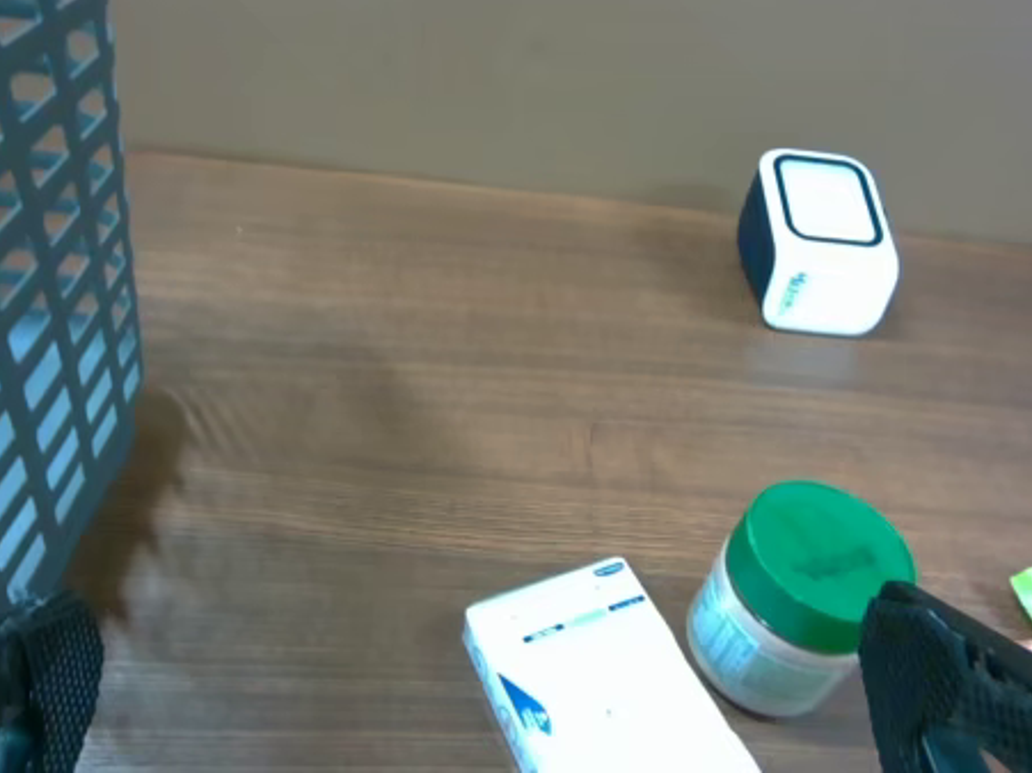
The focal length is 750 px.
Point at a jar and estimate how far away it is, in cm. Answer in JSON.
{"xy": [815, 552], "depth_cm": 28.6}
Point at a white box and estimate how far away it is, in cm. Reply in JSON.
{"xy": [602, 703], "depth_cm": 29.4}
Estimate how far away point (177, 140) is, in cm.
64.9
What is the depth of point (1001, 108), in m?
0.60
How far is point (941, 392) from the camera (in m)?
0.50
